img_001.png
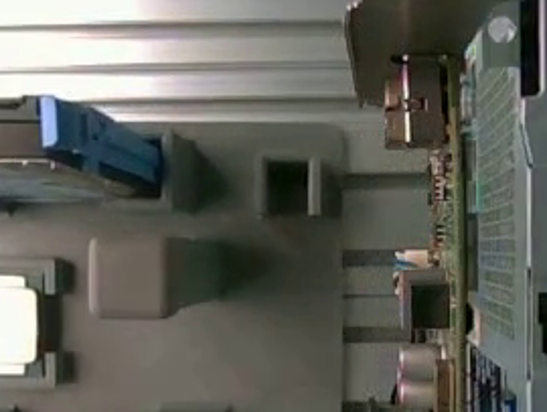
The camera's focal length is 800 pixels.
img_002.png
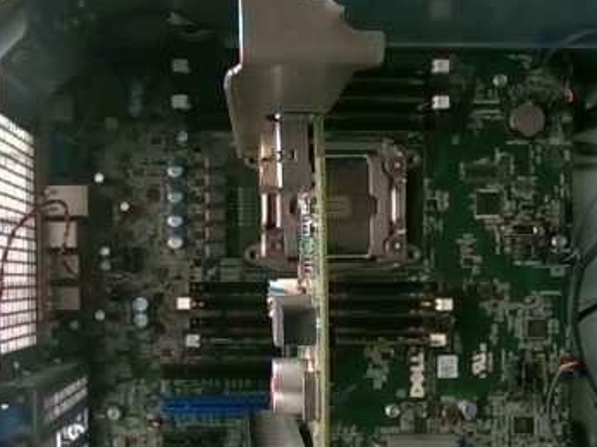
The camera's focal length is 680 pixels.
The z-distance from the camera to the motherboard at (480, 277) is 407 millimetres.
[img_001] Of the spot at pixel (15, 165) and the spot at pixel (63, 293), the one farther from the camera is the spot at pixel (63, 293).
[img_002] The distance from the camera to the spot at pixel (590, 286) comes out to 422 millimetres.
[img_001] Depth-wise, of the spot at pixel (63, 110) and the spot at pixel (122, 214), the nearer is the spot at pixel (63, 110).
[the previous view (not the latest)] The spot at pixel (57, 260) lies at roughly 422 millimetres from the camera.
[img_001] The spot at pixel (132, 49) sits 439 millimetres from the camera.
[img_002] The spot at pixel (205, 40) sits 395 millimetres from the camera.
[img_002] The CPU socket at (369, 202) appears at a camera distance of 403 millimetres.
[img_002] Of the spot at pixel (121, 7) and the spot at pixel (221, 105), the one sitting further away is the spot at pixel (221, 105).
